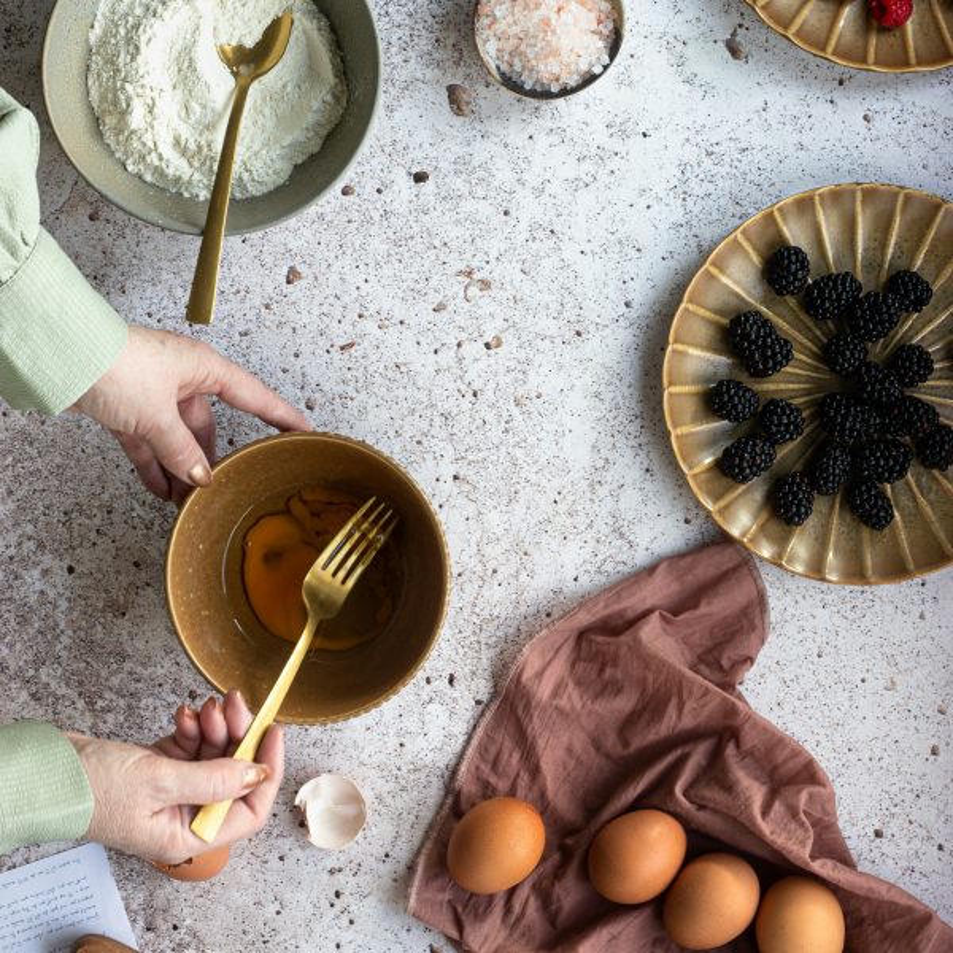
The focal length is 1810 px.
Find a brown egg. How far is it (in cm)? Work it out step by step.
Location: (636, 856)
Edges: (598, 890), (677, 821)
Apparent span = √((677 - 598)² + (890 - 821)²) = 105 px
True span ≈ 5.7 cm
Depth = focal length · true span / apparent span = 1810 · 5.7 / 105 = 98.3 cm
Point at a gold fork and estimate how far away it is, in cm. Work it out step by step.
Location: (320, 609)
Edges: (202, 837), (377, 504)
Apparent span = √((377 - 202)² + (837 - 504)²) = 376 px
True span ≈ 20.3 cm
Depth = focal length · true span / apparent span = 1810 · 20.3 / 376 = 97.7 cm
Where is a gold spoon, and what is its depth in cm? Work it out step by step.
Location: (221, 189)
Edges: (192, 323), (275, 18)
Apparent span = √((275 - 192)² + (323 - 18)²) = 316 px
True span ≈ 16.3 cm
Depth = focal length · true span / apparent span = 1810 · 16.3 / 316 = 93.4 cm
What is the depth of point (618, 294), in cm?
103.6
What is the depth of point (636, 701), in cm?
102.8
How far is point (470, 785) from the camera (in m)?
1.035
